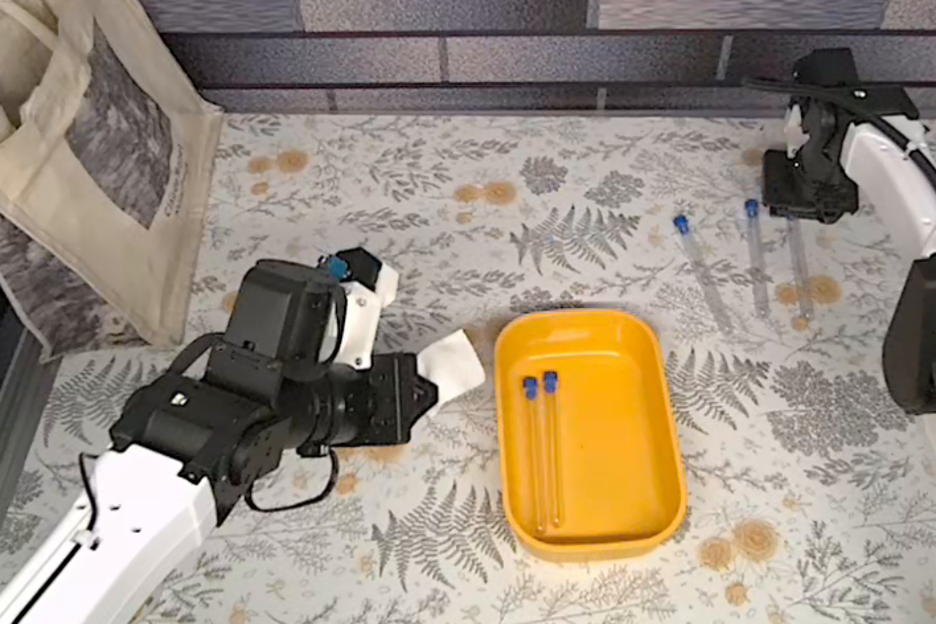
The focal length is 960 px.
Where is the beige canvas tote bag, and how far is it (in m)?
(76, 151), 0.919 m
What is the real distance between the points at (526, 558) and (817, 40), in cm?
71.6
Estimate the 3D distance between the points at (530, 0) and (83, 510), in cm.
79.9
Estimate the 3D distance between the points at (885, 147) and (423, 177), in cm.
55.8
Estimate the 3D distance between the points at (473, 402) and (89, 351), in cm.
41.3
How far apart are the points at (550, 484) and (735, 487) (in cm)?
17.9
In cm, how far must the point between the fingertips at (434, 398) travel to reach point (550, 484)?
18.9
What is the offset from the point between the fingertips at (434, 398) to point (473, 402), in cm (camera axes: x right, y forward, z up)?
2.5, 18.4, -4.1
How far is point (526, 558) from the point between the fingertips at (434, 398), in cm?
19.8
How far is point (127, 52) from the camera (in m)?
1.06
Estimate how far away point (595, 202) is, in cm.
114.4
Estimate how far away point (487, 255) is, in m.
1.10
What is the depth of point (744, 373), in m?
1.00
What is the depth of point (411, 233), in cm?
112.3
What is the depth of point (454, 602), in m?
0.86
